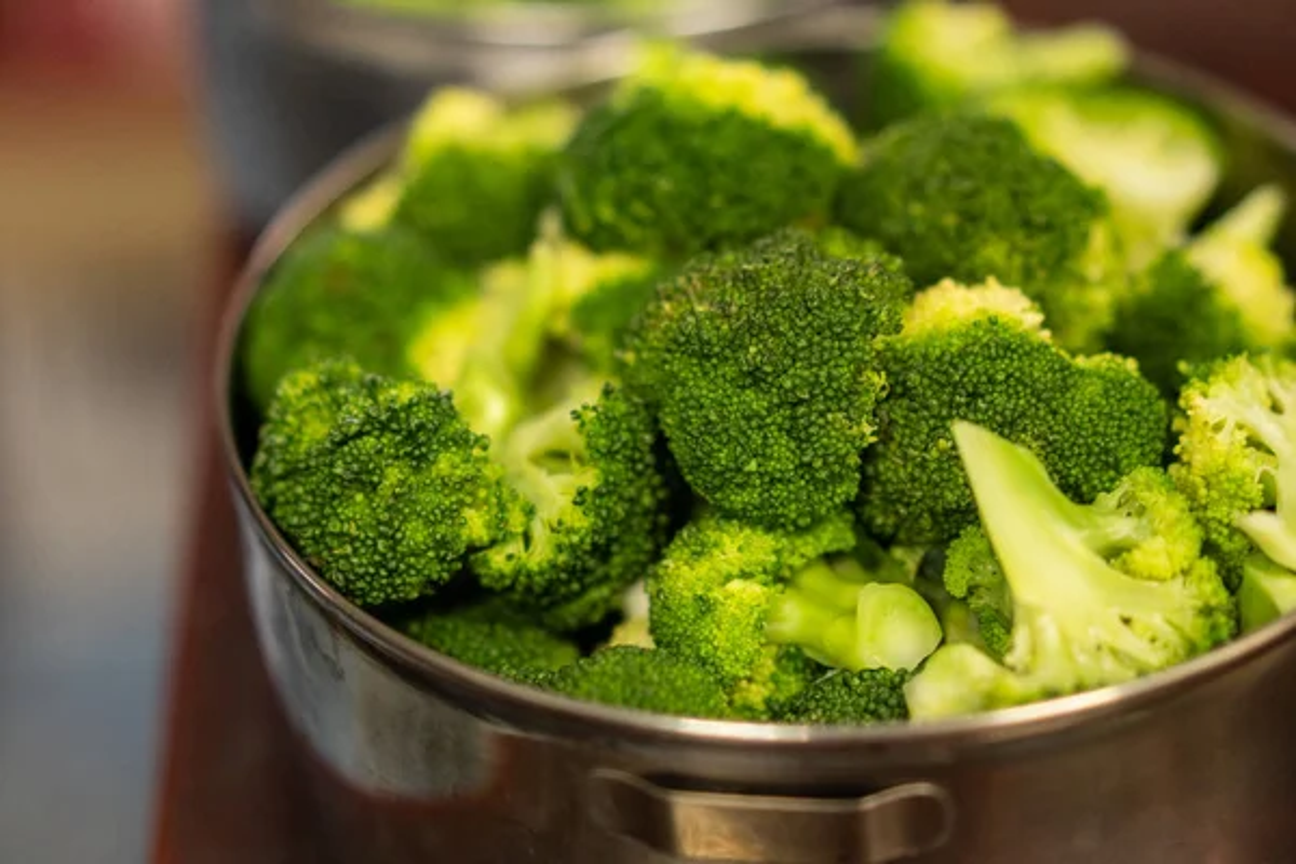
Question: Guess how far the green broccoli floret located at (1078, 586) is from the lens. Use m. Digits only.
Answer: 0.350

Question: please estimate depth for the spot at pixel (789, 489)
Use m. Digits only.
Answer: 0.369

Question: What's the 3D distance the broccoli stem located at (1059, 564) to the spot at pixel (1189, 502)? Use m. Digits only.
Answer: 0.033

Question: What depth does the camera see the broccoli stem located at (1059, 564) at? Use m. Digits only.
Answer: 0.349

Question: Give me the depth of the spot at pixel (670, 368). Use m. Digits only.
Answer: 0.380

